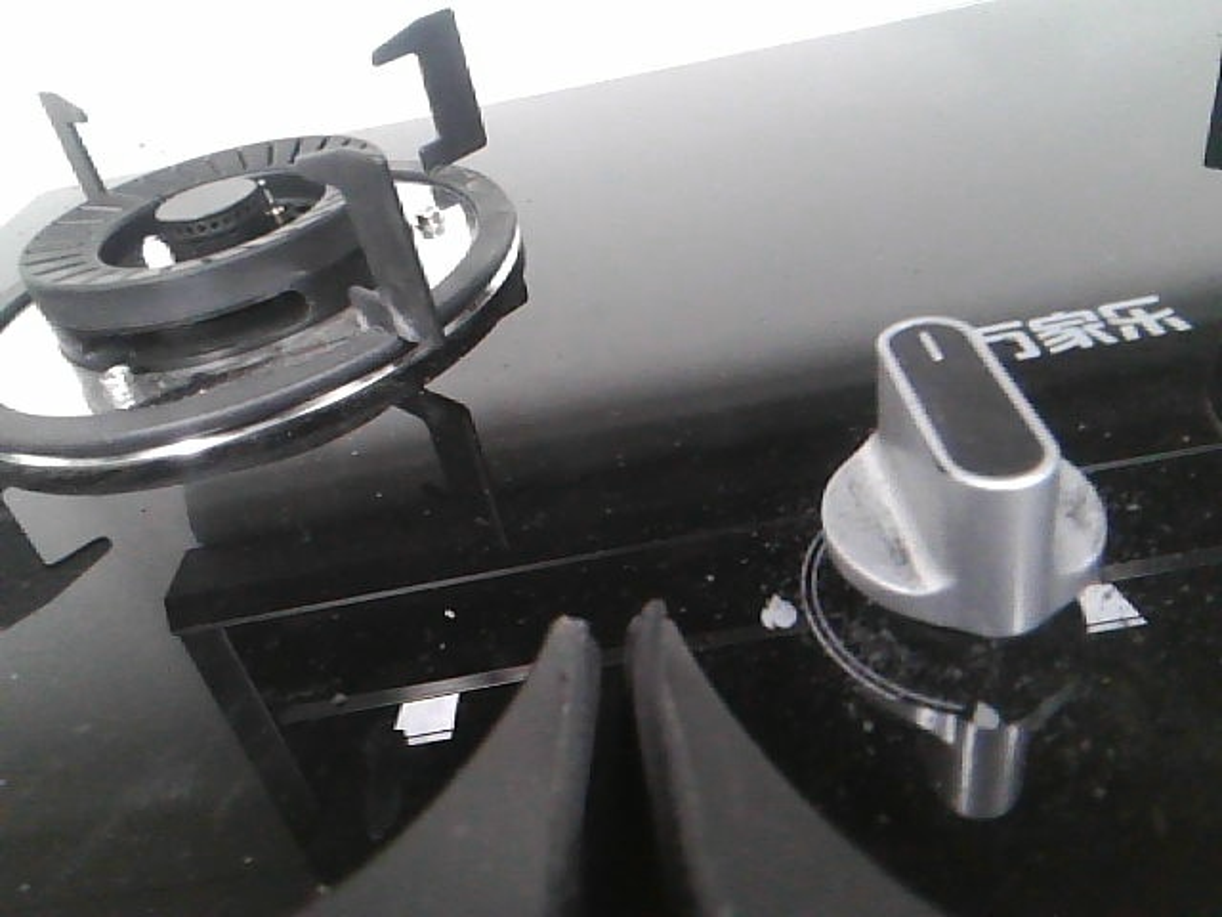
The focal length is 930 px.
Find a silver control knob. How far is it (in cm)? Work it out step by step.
Position in the image: (961, 520)
Endpoints: (879, 412), (1037, 625)
Size in the image = sqrt((1037 - 879)^2 + (625 - 412)^2) = 265 px
Real size ≈ 3.9 cm
Depth = focal length * real size / size in the image = 930 * 3.9 / 265 = 13.7 cm
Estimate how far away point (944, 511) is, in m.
0.13
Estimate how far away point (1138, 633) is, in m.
0.15
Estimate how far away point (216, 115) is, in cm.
59.4
